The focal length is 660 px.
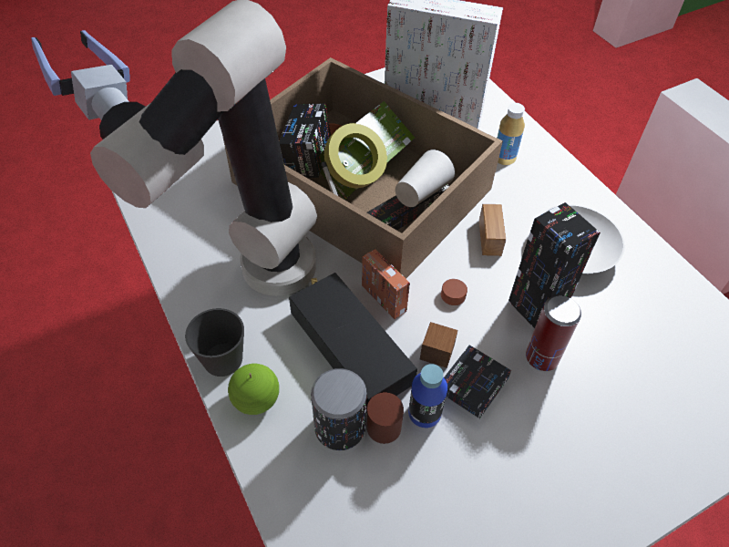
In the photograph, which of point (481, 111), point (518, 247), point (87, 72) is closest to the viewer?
point (87, 72)

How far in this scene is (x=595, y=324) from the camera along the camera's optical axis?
1.071 meters

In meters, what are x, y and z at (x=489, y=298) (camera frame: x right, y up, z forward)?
(0.210, -0.042, 1.100)

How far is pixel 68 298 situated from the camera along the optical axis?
2100 millimetres

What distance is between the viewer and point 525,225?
3.946ft

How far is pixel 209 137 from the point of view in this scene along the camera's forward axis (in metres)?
1.343

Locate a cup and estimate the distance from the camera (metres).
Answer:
(216, 340), 1.026 metres

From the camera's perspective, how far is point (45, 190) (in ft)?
7.857

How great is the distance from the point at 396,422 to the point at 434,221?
0.356 metres

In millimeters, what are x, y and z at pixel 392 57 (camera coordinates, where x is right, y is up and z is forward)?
(52, 406, 1233)

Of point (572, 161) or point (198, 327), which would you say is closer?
point (198, 327)

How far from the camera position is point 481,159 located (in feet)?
3.725

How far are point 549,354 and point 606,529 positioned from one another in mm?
247

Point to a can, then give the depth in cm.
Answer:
[339, 408], 85.1 cm

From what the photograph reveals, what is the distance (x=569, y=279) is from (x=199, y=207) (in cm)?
67.3

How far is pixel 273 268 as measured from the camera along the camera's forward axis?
1078 millimetres

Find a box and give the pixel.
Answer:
(552, 260)

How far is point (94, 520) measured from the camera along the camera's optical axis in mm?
1674

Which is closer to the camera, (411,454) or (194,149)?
(194,149)

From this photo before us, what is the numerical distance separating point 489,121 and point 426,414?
718 millimetres
